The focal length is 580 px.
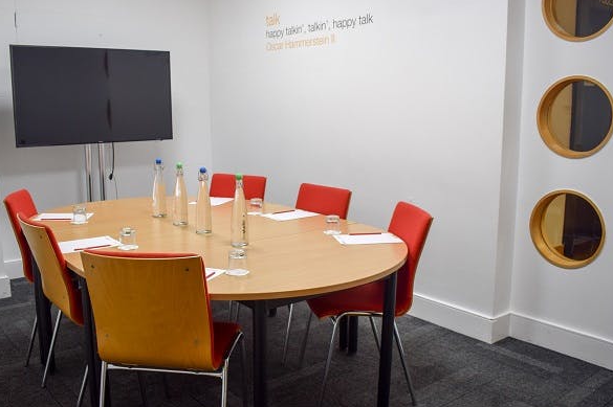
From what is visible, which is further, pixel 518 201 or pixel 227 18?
pixel 227 18

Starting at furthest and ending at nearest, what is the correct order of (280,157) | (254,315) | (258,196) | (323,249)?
(280,157) → (258,196) → (323,249) → (254,315)

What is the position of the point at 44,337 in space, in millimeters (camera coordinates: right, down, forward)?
(-1407, 720, 3099)

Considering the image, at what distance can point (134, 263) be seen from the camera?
1.94 m

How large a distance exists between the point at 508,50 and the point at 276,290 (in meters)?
2.16

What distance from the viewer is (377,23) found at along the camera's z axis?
13.5 feet

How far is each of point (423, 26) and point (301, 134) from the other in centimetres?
147

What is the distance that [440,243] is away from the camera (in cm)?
391

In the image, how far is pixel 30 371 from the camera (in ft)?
10.2

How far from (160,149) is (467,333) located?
335 centimetres

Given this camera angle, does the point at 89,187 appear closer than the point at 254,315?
No

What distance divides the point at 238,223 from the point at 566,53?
2.06 m

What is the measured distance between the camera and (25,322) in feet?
12.7

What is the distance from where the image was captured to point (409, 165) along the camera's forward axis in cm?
403

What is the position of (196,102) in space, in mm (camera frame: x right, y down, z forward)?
(-1099, -1014, 5787)

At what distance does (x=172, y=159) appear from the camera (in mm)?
5679

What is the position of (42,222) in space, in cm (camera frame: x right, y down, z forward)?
(-148, 11, 323)

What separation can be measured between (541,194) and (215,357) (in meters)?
2.24

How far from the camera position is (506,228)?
3594 mm

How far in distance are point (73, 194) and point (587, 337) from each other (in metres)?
4.15

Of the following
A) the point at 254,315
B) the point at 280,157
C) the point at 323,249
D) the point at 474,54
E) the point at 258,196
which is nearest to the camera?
the point at 254,315

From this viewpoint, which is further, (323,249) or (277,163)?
(277,163)

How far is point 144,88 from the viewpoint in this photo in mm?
4934
